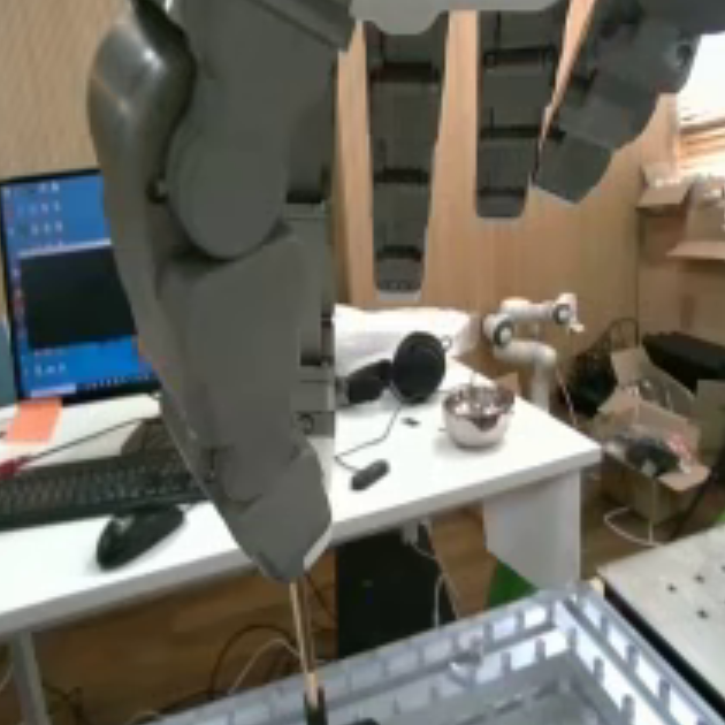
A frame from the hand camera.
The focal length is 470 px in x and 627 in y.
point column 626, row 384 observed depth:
2313 millimetres
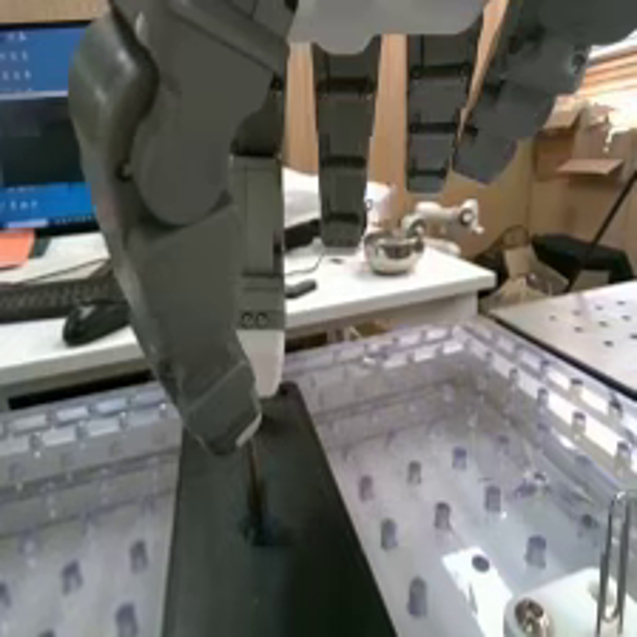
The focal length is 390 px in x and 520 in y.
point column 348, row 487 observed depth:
183 millimetres
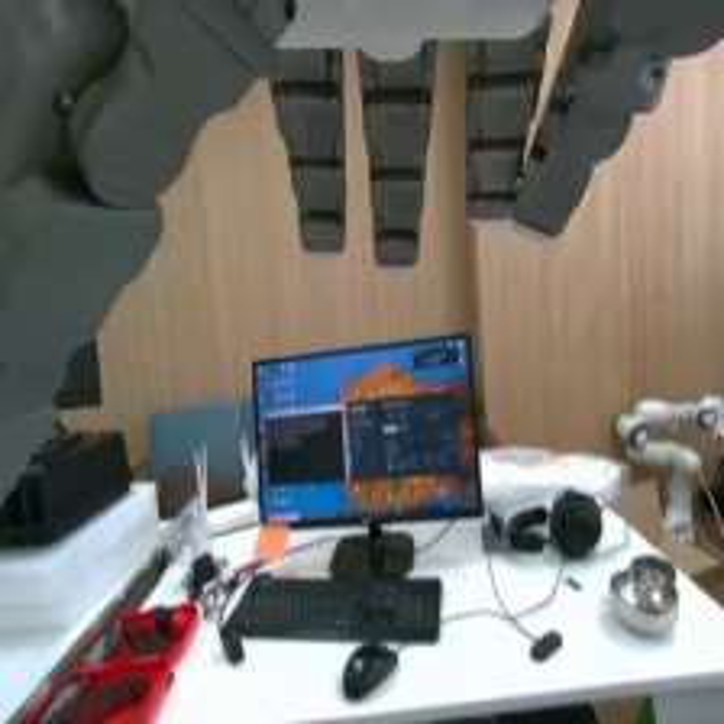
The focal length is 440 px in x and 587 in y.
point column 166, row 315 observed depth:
2815 millimetres
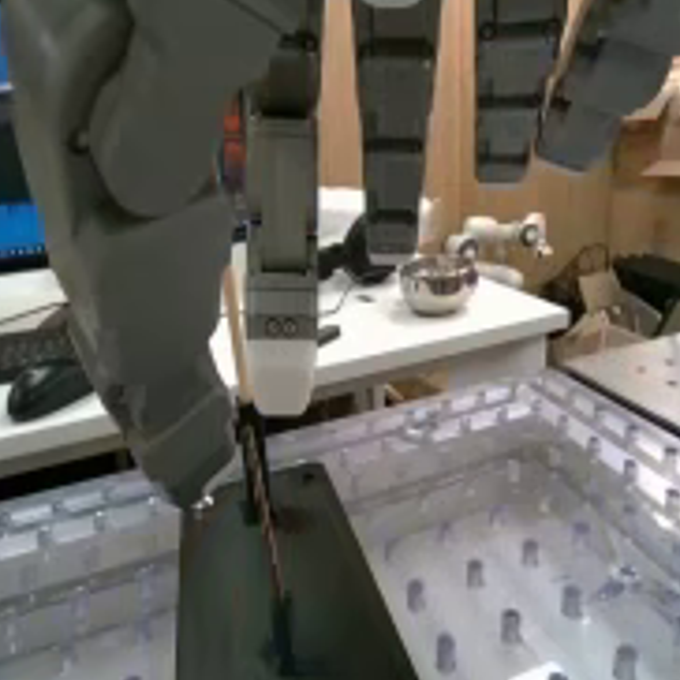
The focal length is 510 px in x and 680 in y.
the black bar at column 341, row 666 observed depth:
153 millimetres
